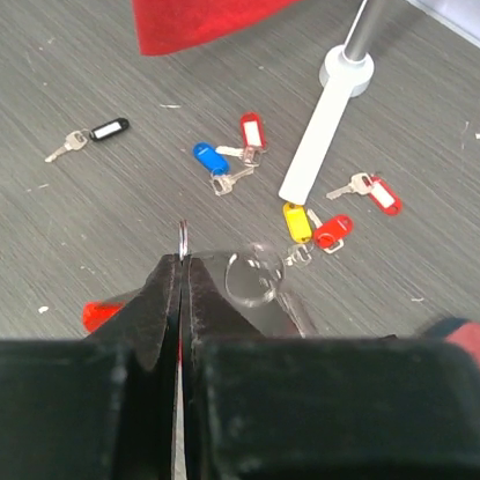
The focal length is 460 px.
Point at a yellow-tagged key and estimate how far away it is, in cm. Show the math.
Position in the image: (298, 222)
Edge pixels: (291, 203), (304, 242)
Span in the image = √((304 − 291)² + (242 − 203)²) = 41 px
Actual span ≈ 4.4 cm
Distance from the camera = focal length × actual span ÷ span in the image = 460 × 4.4 ÷ 41 = 49.4 cm
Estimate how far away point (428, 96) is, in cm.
53.1
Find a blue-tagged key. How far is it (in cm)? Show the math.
Position in the image: (211, 159)
Edge pixels: (196, 144), (225, 174)
Span in the image = √((225 − 196)² + (174 − 144)²) = 42 px
Actual span ≈ 4.8 cm
Distance from the camera = focal length × actual span ÷ span in the image = 460 × 4.8 ÷ 42 = 52.6 cm
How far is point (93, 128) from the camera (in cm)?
53.3
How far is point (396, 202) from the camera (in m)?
0.484
